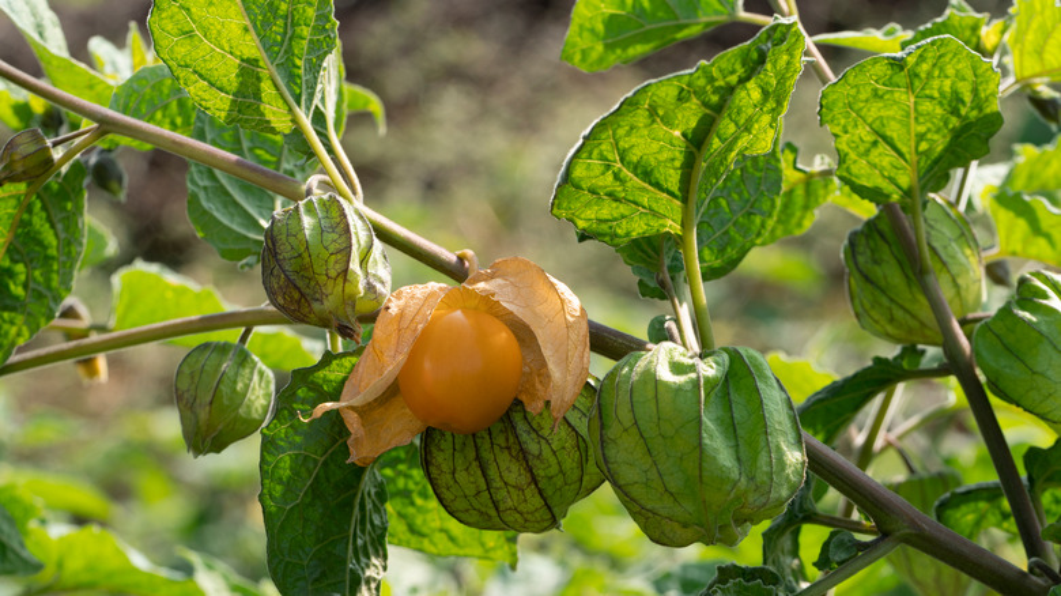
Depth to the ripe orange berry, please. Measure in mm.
~249 millimeters

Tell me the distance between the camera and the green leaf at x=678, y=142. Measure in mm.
~258 millimeters

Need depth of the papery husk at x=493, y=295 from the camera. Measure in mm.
~255 millimeters

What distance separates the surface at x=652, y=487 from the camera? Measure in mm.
~243 millimeters

